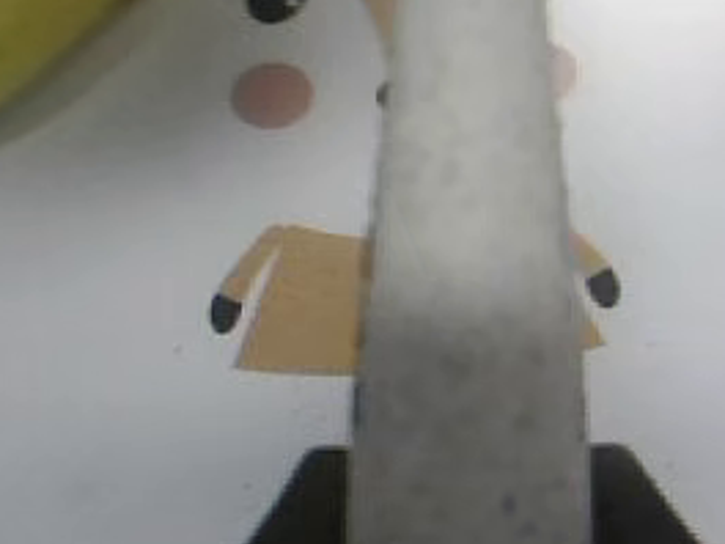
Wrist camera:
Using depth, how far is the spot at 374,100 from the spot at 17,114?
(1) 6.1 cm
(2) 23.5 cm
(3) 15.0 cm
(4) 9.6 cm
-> 1
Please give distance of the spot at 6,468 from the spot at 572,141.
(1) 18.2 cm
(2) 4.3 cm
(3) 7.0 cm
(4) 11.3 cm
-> 4
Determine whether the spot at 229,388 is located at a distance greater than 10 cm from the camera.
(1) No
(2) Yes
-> 2
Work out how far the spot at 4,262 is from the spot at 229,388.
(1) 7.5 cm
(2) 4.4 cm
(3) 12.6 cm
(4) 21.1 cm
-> 2
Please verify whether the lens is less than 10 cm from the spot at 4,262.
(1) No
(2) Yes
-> 1
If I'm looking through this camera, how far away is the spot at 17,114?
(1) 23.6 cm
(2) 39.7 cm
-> 1
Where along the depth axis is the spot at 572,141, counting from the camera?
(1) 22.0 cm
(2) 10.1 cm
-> 1
